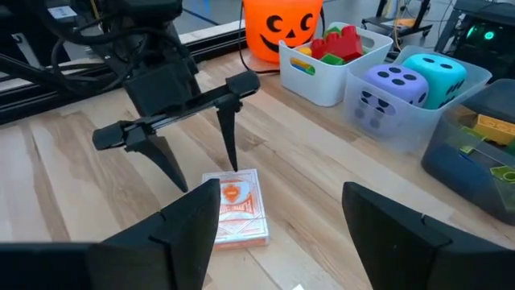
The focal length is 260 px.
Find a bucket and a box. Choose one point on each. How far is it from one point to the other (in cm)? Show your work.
Bucket: at (279, 19), depth ≈ 50.2 cm
Box: at (242, 233), depth ≈ 26.0 cm
Gap in the image plane ≈ 33.4 cm
Depth gap = 50.2 - 26.0 = 24.2 cm
Total distance = √(gap in the image plane² + depth gap²) = √(33.4² + 24.2²) = 41.2 cm
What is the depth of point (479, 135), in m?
0.389
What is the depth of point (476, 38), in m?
2.260
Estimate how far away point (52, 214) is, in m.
0.290
